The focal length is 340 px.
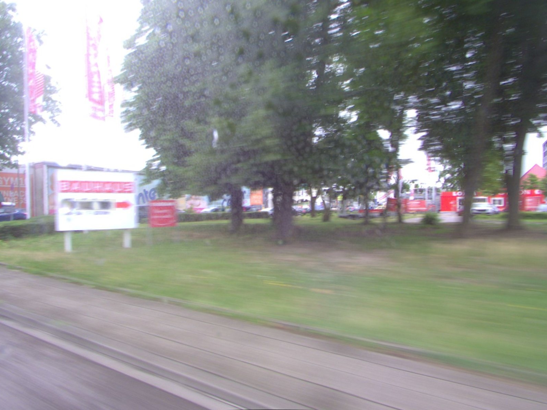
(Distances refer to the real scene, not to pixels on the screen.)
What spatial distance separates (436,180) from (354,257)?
77.0 meters

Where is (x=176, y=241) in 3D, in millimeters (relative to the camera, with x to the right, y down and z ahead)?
(-3887, 1419, 13399)

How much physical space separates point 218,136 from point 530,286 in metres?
7.51

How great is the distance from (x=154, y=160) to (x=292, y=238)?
9282mm

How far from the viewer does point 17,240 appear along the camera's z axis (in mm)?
14678

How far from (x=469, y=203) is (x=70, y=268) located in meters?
13.4

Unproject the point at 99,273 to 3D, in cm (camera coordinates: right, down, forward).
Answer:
(-360, 137, 687)

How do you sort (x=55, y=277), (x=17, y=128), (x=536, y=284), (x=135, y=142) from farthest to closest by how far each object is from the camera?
(x=17, y=128)
(x=135, y=142)
(x=55, y=277)
(x=536, y=284)

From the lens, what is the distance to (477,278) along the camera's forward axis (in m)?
6.31

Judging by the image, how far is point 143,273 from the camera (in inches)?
267

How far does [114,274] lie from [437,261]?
7618mm

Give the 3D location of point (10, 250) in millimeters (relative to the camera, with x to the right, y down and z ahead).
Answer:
(-8336, 1389, 10488)

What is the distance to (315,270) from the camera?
727cm

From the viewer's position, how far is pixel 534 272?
7.03 meters

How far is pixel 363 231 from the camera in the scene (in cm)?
1966

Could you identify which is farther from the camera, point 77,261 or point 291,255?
point 291,255

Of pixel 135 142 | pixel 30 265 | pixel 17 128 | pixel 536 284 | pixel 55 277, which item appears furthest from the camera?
pixel 17 128

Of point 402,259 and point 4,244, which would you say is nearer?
point 402,259

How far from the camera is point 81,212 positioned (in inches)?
456

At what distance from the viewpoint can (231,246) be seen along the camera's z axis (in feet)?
39.9

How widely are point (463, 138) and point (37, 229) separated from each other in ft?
61.4

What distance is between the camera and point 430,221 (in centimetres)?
2325

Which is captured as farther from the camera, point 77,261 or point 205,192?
point 205,192
